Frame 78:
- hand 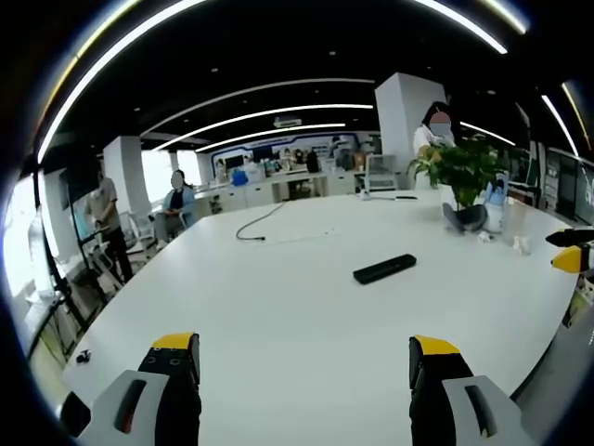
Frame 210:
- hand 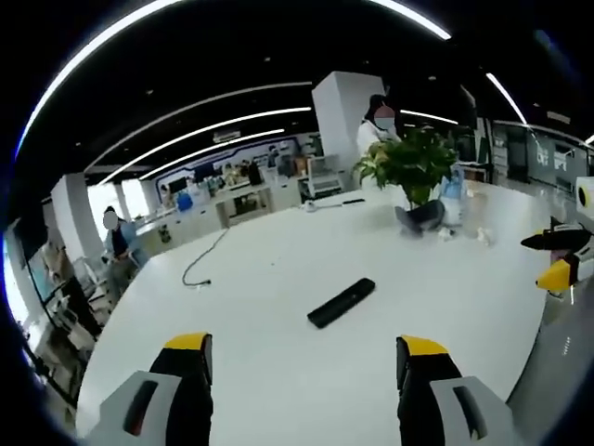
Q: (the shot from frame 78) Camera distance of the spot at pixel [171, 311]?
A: From where the picture was taken, the spot at pixel [171, 311] is about 13.0 inches away.
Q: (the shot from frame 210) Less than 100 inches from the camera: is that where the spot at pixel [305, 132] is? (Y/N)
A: N
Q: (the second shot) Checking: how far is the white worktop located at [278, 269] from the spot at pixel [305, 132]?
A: The spot at pixel [305, 132] lies at a distance from the white worktop located at [278, 269] of about 238.4 inches.
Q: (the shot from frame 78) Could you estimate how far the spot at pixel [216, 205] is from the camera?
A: The camera is separated from the spot at pixel [216, 205] by 112.6 inches.
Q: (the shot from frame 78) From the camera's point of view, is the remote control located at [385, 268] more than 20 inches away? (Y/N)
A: N
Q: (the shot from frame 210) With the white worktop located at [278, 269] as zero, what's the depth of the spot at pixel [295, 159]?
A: Seen from the camera, the spot at pixel [295, 159] lies further off than the white worktop located at [278, 269] by about 101.8 inches.
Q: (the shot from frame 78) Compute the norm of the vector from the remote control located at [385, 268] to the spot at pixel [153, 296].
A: Measured in 3D, the distance from the remote control located at [385, 268] to the spot at pixel [153, 296] is 22.3 inches.
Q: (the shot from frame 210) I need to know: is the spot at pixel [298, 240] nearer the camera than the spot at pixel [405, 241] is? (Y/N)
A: N
